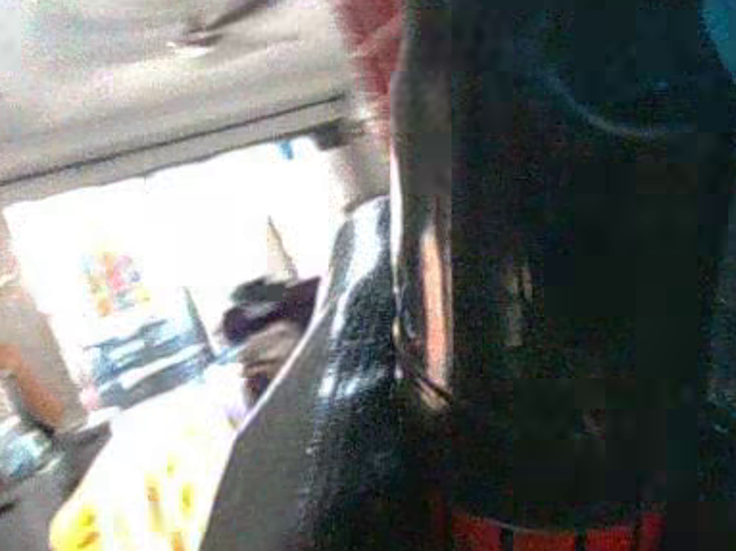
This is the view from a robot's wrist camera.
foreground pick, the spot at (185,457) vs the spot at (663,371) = spot at (663,371)
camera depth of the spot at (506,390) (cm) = 6
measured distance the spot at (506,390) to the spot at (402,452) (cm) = 1
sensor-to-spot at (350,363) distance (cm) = 6
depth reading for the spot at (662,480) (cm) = 6
